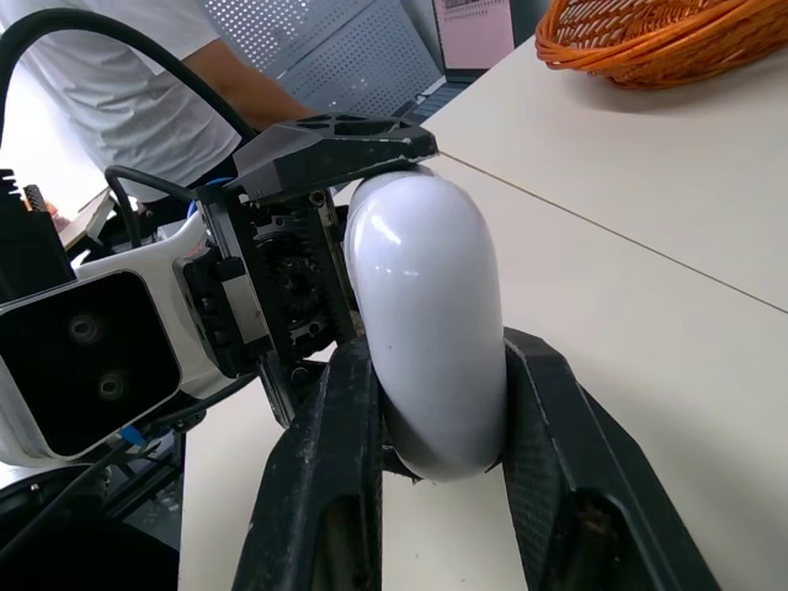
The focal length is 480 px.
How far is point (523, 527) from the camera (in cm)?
7.0
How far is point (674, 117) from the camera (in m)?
0.388
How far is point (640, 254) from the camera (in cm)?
31.7
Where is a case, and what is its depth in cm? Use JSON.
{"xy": [430, 309], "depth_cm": 6.8}
